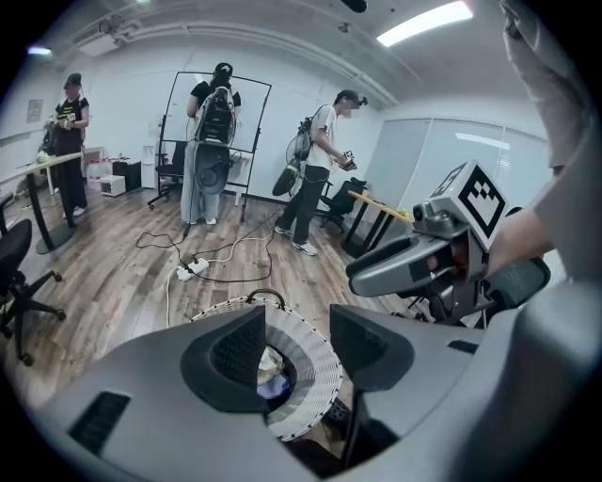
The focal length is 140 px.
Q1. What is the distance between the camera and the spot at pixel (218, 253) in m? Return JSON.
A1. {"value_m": 1.097}

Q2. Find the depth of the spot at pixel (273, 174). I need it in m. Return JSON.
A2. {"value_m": 2.510}

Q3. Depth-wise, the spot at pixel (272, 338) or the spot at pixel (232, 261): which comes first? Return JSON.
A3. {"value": "spot at pixel (272, 338)"}

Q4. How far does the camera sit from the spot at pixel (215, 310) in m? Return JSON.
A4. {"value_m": 0.362}

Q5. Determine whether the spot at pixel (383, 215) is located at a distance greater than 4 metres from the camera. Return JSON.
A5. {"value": false}

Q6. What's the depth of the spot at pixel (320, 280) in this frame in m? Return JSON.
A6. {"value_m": 1.236}

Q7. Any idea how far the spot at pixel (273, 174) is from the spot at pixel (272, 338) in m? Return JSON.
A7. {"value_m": 2.592}

